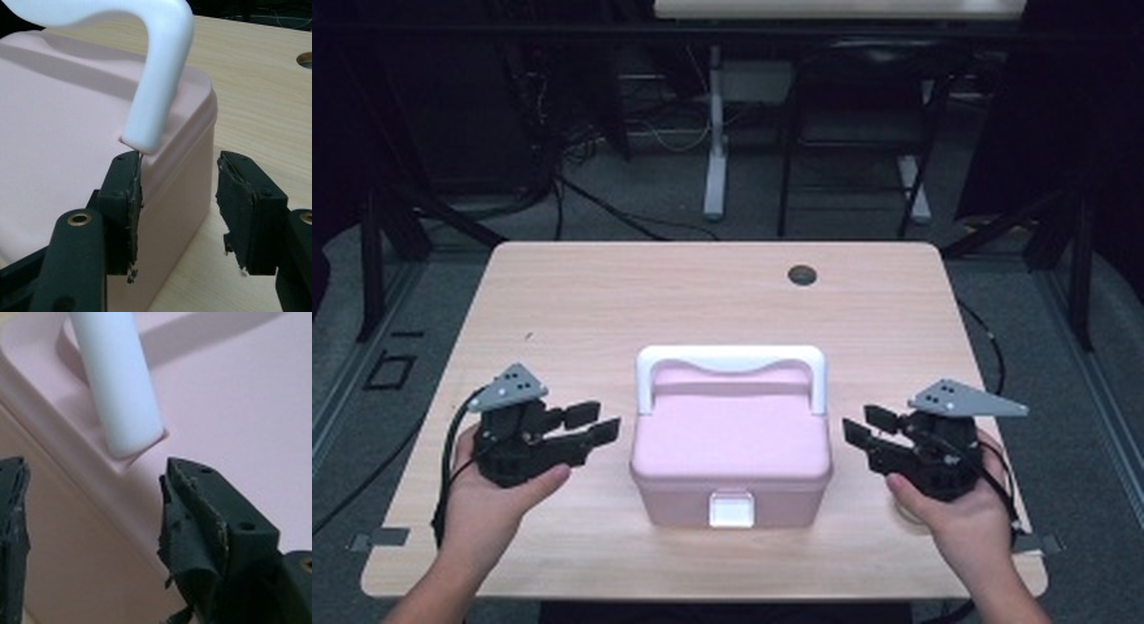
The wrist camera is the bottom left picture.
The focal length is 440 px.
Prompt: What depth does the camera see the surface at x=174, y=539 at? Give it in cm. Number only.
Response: 9.0

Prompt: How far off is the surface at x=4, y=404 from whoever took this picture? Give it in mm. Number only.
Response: 162

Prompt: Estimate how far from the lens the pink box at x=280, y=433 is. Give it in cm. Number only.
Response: 17.6

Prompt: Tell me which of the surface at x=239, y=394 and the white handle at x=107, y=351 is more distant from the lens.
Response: surface at x=239, y=394

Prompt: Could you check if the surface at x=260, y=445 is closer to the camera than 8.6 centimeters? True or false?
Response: false

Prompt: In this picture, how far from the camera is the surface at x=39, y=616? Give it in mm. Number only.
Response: 228

